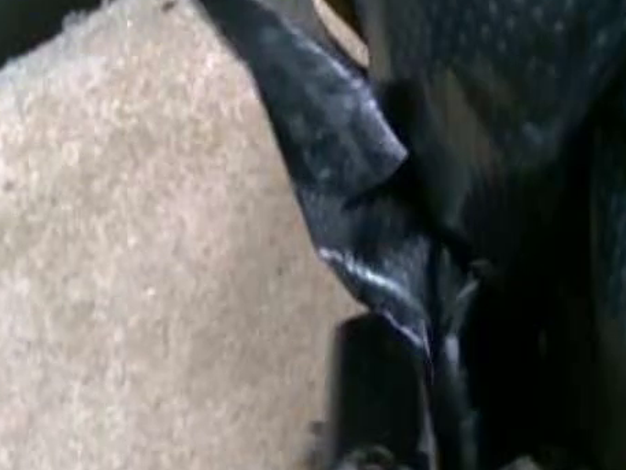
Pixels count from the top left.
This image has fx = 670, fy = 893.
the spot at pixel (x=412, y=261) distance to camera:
124 millimetres
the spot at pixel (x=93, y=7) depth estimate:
493 millimetres
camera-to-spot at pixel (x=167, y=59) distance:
451 millimetres
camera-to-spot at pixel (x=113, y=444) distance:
359 millimetres
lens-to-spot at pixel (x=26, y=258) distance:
428 millimetres
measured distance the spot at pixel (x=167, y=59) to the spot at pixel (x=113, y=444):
193 millimetres
